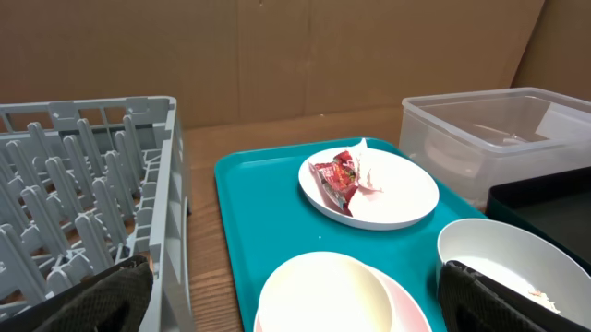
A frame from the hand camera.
(1) For the log: distance between the spot at pixel (x=419, y=137) and the spot at pixel (x=248, y=241)?
a) 292 mm
b) 62 mm
c) 135 mm
Solution: a)
(2) Is the spot at pixel (x=259, y=29) in front of the spot at pixel (x=419, y=137), as seen from the camera?
a) Yes
b) No
Solution: b)
(3) In terms of distance to the camera, which is greater: the spot at pixel (x=248, y=241) or the spot at pixel (x=64, y=313)?
a) the spot at pixel (x=64, y=313)
b) the spot at pixel (x=248, y=241)
Solution: b)
(4) What is the distance between the camera and the spot at pixel (x=72, y=53)?
a) 466 mm
b) 305 mm
Solution: a)
(5) Find the distance between the spot at pixel (x=259, y=29) and the spot at pixel (x=207, y=175).
a) 101 mm
b) 291 mm
c) 171 mm
Solution: b)
(6) From the viewpoint of this shot, is the spot at pixel (x=34, y=77) under 800 mm away?
a) No
b) Yes
Solution: b)
